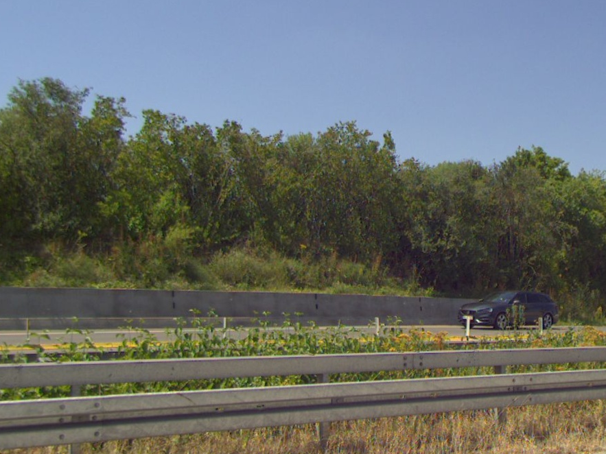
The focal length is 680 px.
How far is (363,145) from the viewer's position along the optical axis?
29373 millimetres

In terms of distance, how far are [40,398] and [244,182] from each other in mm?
20579

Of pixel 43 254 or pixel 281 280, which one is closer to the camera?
pixel 43 254

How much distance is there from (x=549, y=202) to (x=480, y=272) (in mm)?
7831

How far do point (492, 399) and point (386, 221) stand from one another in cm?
2227

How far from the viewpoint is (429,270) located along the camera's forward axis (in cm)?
3018

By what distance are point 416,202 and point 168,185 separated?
34.1 feet

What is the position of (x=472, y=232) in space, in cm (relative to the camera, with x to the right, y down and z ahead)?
(816, 25, 3191)

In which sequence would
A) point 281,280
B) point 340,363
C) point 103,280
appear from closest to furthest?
point 340,363 < point 103,280 < point 281,280

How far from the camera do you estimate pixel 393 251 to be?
2916cm

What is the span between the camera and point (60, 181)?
921 inches

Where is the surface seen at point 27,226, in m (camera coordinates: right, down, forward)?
(-8.17, 0.05, 21.63)

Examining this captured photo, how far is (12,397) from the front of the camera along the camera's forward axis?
19.0ft

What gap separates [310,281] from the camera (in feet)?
81.1

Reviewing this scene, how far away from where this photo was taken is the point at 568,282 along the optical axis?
129ft

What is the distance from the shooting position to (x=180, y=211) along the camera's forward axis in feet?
80.6

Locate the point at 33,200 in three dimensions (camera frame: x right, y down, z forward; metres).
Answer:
(-8.08, -0.72, 21.97)

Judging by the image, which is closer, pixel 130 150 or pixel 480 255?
pixel 130 150

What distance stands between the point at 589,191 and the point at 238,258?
2360 centimetres

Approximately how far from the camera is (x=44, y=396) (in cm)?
588

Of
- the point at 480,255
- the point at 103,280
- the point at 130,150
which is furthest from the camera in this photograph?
the point at 480,255

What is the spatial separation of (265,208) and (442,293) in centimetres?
808

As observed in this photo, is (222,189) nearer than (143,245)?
No
